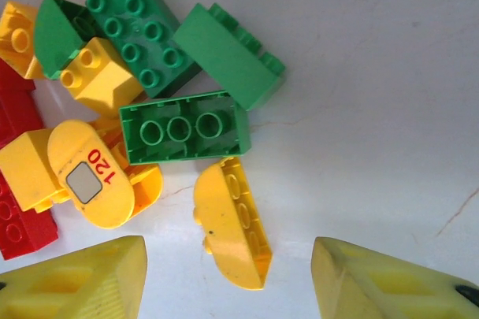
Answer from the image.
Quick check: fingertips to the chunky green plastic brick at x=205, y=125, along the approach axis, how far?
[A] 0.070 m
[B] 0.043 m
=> A
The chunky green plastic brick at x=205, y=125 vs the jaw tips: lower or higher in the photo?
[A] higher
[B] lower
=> A
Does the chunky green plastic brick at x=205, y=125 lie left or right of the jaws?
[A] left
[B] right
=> A
